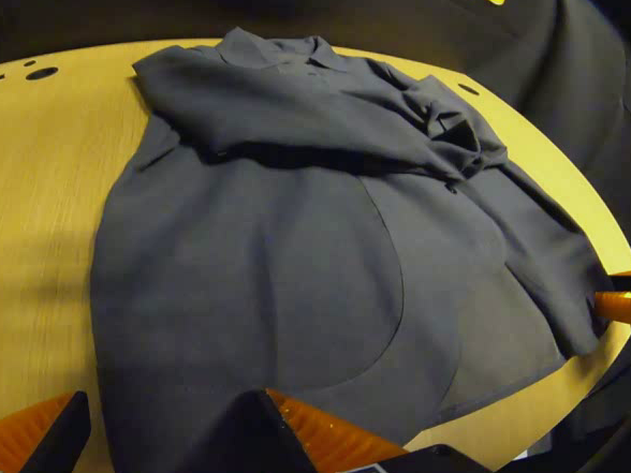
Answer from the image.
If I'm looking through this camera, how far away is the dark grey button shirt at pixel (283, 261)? 212 mm
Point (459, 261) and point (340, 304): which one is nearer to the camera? point (340, 304)
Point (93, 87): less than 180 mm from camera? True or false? false
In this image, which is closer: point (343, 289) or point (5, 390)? point (5, 390)
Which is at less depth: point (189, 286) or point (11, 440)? point (11, 440)
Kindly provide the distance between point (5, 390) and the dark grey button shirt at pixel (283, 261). 184 mm
